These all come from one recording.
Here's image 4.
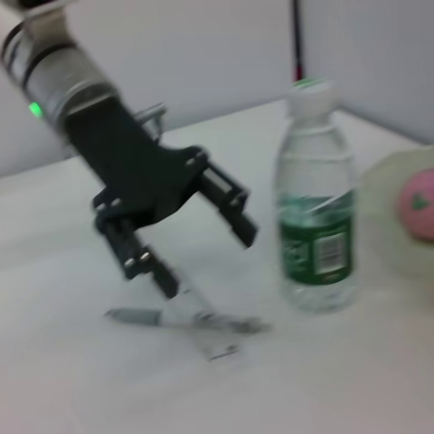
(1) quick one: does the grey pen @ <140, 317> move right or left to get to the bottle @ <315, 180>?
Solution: Right
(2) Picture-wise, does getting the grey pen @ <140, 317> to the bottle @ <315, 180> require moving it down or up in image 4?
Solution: Up
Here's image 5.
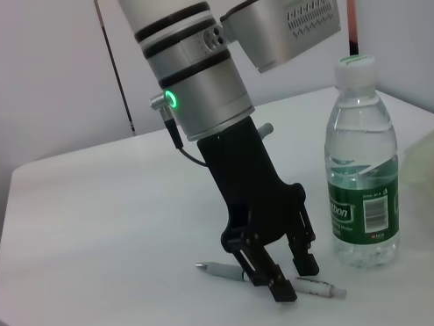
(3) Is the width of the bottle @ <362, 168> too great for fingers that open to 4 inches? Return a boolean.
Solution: False
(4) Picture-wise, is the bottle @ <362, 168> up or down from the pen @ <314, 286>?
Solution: Up
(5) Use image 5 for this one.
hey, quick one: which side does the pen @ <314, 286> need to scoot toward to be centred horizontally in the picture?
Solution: Left
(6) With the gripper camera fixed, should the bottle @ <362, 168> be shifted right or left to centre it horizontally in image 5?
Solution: Left
